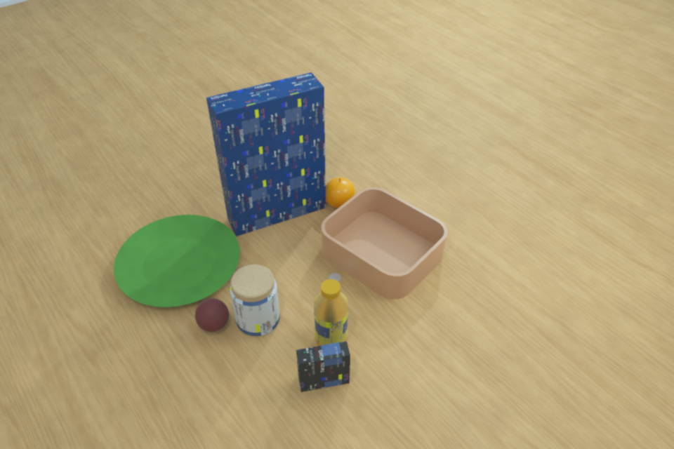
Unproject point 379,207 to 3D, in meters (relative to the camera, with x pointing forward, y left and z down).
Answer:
(1.210, -0.086, -0.035)

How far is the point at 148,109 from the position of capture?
1489mm

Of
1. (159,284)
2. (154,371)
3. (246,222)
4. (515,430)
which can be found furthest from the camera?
(246,222)

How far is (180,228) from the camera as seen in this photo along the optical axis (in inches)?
46.37

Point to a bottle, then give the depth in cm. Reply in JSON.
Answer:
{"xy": [331, 314], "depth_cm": 91.9}

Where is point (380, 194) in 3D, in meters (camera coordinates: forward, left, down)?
(1.185, -0.087, -0.059)

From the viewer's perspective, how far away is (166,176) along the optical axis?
4.286 feet

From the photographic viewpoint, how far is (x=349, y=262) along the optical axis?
1.082 meters

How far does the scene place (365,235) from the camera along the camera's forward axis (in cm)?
117.6

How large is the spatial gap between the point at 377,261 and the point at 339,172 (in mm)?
273

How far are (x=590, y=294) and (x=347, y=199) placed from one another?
19.20 inches

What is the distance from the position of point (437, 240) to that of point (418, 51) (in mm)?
765

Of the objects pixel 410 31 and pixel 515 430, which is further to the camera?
pixel 410 31

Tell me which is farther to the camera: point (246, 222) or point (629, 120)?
point (629, 120)

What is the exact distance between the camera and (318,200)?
1211 millimetres

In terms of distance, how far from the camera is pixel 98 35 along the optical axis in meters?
1.763

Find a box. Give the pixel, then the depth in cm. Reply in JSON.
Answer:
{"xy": [324, 366], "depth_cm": 89.6}

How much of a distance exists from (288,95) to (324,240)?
0.274 m

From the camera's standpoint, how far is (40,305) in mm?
1055
